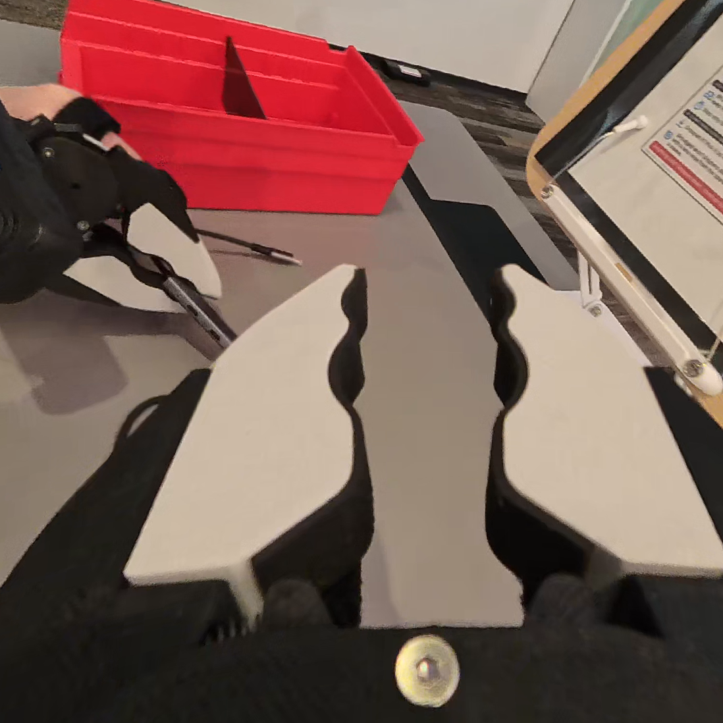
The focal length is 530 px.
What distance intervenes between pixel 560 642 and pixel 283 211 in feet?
1.703

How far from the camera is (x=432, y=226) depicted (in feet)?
1.942

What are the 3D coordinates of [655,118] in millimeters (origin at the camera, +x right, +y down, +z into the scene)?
(232, -192, 368)

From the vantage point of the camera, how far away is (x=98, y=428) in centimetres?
34.6

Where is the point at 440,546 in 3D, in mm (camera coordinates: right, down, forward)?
(54, 115, 352)

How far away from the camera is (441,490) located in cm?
37.9

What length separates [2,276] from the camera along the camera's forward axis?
229mm

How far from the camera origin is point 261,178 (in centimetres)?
48.2

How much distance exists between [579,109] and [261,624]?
487 mm

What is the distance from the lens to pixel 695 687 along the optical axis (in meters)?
0.049

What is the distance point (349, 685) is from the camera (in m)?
0.054

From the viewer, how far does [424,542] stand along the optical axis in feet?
1.153

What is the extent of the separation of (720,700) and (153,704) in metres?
0.051

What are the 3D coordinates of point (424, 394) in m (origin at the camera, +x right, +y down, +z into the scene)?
(0.055, 0.023, 0.429)

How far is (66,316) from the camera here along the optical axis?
1.279 feet
